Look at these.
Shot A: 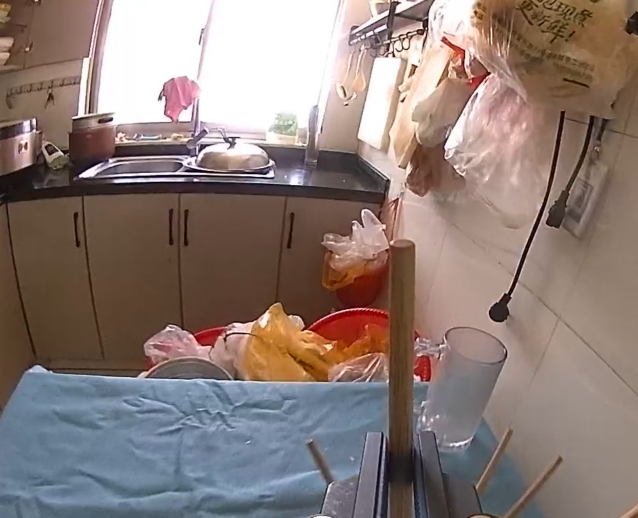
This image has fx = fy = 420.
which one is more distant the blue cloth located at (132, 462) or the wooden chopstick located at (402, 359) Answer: The blue cloth.
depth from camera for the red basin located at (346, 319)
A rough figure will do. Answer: Approximately 1002 mm.
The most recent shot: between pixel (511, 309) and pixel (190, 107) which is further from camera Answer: Pixel (190, 107).
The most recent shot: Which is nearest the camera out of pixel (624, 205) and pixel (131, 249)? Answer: Pixel (624, 205).
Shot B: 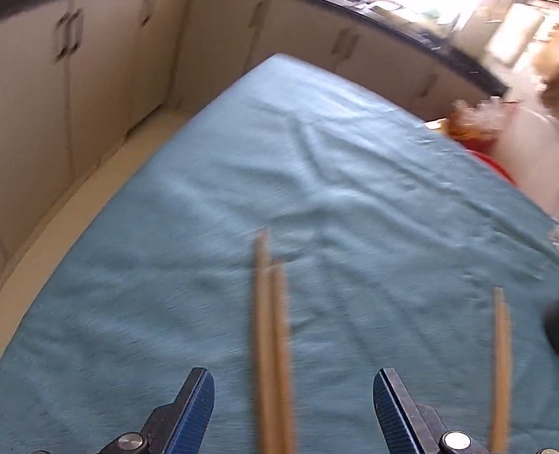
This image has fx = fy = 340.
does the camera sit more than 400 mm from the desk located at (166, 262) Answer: Nope.
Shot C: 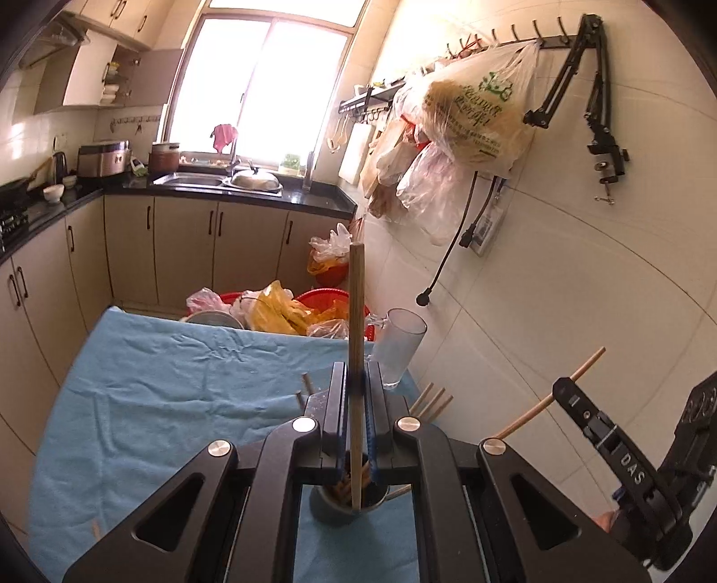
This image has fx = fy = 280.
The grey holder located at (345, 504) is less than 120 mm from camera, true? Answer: Nope.
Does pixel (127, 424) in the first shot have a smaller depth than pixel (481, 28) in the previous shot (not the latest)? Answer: Yep.
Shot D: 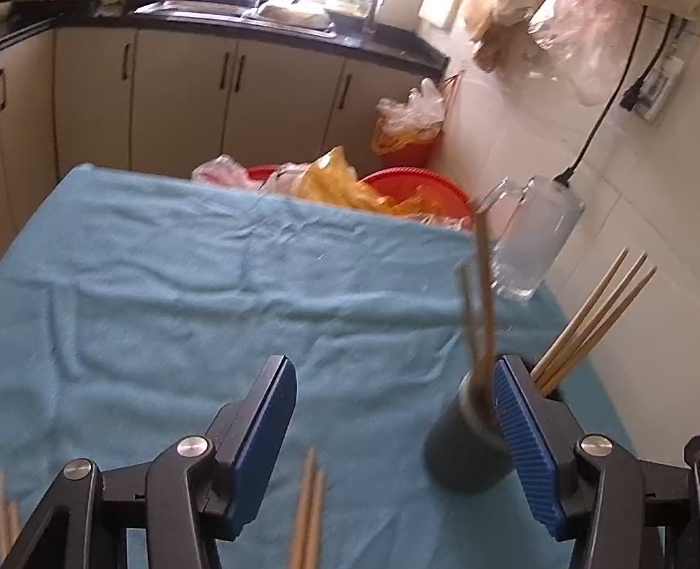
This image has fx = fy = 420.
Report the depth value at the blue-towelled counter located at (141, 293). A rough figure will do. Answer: Approximately 374 mm.
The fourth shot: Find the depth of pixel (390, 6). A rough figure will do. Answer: Approximately 1524 mm.
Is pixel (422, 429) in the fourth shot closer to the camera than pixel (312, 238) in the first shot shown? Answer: Yep.
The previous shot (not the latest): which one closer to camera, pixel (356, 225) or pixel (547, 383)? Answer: Pixel (547, 383).
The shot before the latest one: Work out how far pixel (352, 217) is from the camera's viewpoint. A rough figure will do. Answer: Approximately 1410 mm.
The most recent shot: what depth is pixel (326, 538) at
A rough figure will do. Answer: Approximately 258 mm.
